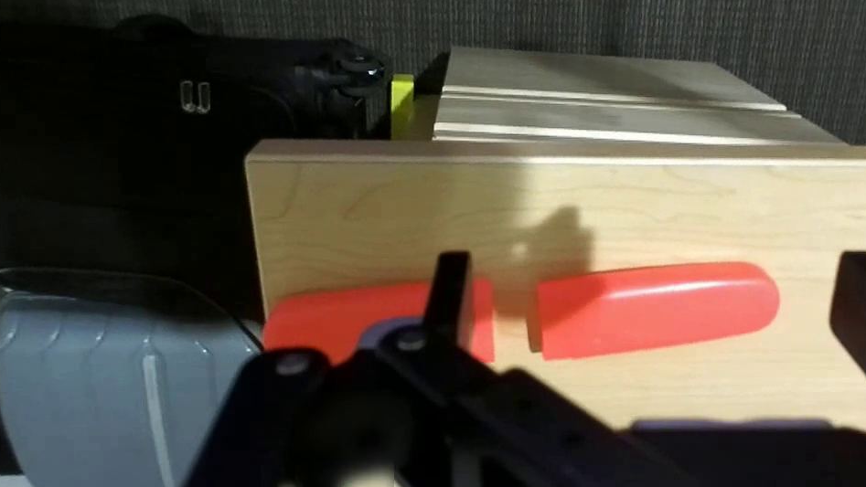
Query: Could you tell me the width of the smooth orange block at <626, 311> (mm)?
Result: I'd say 39 mm.
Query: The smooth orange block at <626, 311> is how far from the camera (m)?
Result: It's 0.315 m away.
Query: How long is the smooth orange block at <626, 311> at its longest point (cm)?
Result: Around 11.8 cm long.
